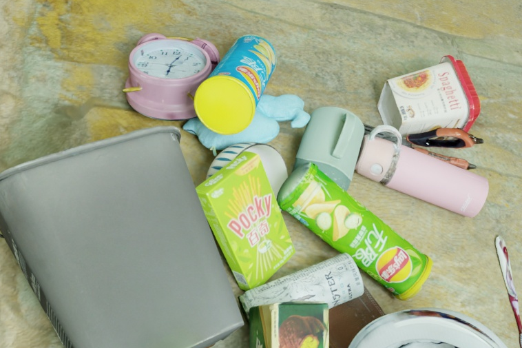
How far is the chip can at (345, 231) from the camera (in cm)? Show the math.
Edge pixels: (287, 177), (424, 282)
Actual size across the line of sight ≈ 22.3 cm
Size in the image = √((424 − 287)² + (282 − 177)²) = 173 px
Focal length ≈ 630 px
Distance = focal length × actual size / size in the image = 630 × 22.3 / 173 = 81.2 cm
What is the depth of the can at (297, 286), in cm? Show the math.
Edge pixels: (246, 313), (358, 269)
Actual size across the line of sight ≈ 14.8 cm
Size in the image = √((358 − 246)² + (313 − 269)²) = 120 px
Distance = focal length × actual size / size in the image = 630 × 14.8 / 120 = 77.7 cm
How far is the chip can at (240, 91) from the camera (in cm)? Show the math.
Edge pixels: (272, 46), (206, 127)
Actual size across the line of sight ≈ 13.6 cm
Size in the image = √((272 − 206)² + (127 − 46)²) = 104 px
Distance = focal length × actual size / size in the image = 630 × 13.6 / 104 = 82.4 cm
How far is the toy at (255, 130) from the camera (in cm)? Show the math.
Edge pixels: (199, 141), (304, 106)
Actual size across the line of sight ≈ 15.0 cm
Size in the image = √((304 − 199)² + (141 − 106)²) = 111 px
Distance = focal length × actual size / size in the image = 630 × 15.0 / 111 = 85.1 cm
